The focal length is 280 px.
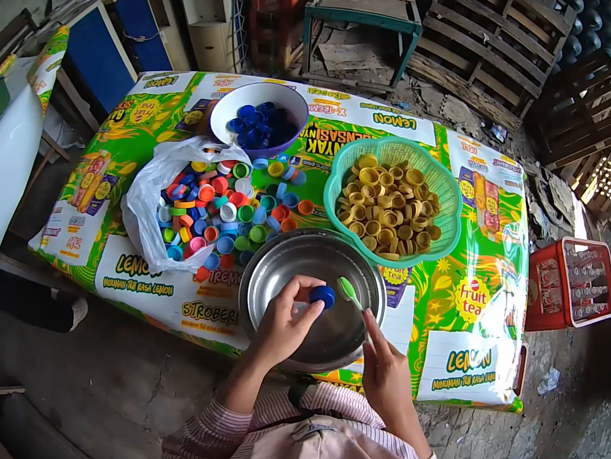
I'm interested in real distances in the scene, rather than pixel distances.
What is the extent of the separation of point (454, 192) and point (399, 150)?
6.96 inches

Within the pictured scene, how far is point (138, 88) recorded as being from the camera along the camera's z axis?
0.707 metres

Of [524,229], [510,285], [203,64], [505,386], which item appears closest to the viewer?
[505,386]

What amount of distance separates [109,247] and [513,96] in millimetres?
2643

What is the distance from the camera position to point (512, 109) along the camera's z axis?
5.476ft

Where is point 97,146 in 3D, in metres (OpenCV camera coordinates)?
(-0.602, -0.260, 0.627)

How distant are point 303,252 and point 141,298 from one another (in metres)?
0.335

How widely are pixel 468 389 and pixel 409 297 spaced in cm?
24.0

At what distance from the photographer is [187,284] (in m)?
0.489

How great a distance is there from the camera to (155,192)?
472mm

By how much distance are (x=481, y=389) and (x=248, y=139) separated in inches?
28.87

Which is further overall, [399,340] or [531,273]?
[531,273]

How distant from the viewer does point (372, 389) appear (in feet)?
0.977

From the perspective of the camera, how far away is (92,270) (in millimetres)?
480

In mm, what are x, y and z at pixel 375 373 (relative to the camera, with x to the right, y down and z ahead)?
(87, 176, 305)

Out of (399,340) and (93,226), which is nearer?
(399,340)

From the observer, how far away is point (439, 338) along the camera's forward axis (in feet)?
1.504

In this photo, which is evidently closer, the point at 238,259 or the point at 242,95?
the point at 238,259

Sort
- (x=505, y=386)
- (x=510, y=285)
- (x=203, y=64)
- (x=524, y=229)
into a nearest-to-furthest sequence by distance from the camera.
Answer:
(x=505, y=386)
(x=510, y=285)
(x=524, y=229)
(x=203, y=64)

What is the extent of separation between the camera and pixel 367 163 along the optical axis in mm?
553

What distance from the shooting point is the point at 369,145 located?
20.79 inches

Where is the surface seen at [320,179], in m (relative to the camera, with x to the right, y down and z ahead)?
(0.031, -0.106, 0.585)

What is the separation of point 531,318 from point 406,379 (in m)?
0.701
